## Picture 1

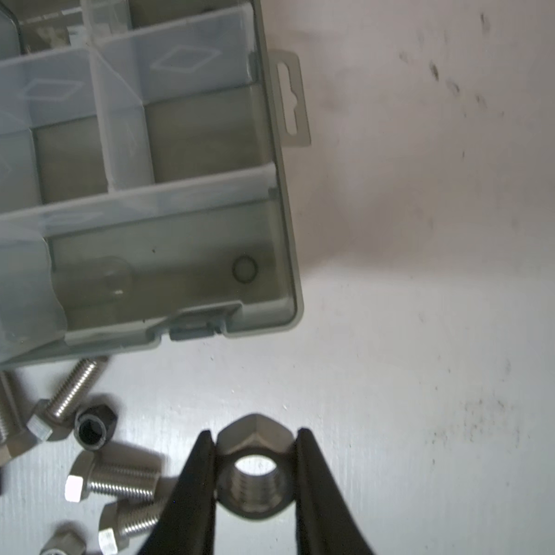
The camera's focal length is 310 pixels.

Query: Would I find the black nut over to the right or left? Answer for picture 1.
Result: left
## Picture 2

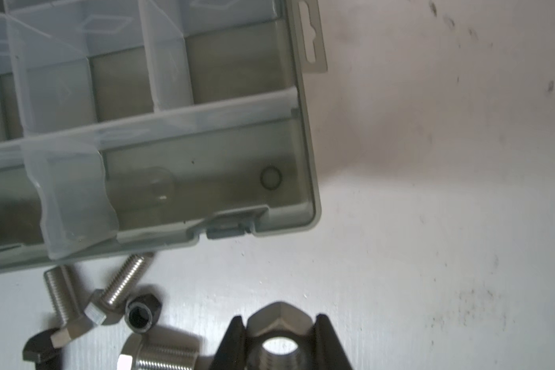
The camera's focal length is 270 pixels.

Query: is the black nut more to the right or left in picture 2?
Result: left
